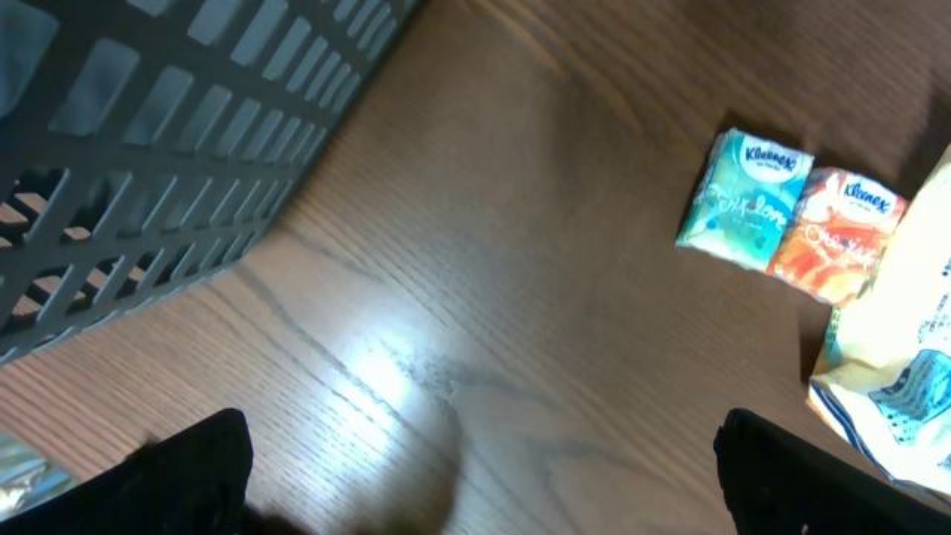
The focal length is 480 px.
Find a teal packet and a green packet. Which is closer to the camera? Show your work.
Teal packet: pixel (758, 171), depth ≈ 28.1 cm
Green packet: pixel (34, 482), depth ≈ 36.7 cm
Depths: 28.1 < 36.7
Closer: teal packet
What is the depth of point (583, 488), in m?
0.34
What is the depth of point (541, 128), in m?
0.32
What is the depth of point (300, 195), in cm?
33.2
